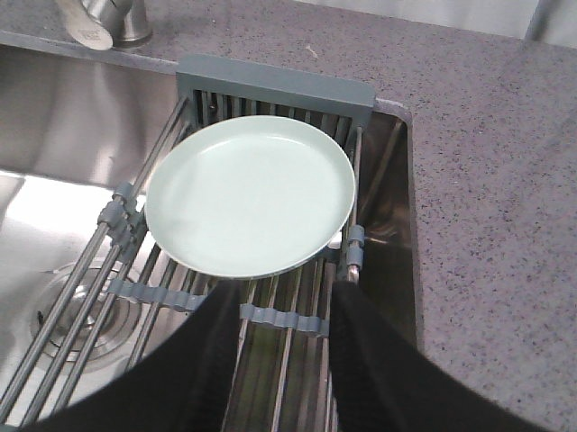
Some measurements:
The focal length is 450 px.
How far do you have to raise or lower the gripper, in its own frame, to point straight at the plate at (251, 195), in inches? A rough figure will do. down by 3 in
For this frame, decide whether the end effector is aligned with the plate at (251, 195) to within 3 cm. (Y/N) N
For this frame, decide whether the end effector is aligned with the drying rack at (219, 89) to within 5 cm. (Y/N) N
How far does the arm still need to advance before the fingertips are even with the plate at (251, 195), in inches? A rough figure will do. 11 in
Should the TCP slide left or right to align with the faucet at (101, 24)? left
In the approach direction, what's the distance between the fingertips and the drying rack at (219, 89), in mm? 350 mm
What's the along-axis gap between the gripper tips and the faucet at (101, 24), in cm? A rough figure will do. 32 cm
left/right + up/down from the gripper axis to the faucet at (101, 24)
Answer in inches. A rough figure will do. left by 6 in, up by 3 in
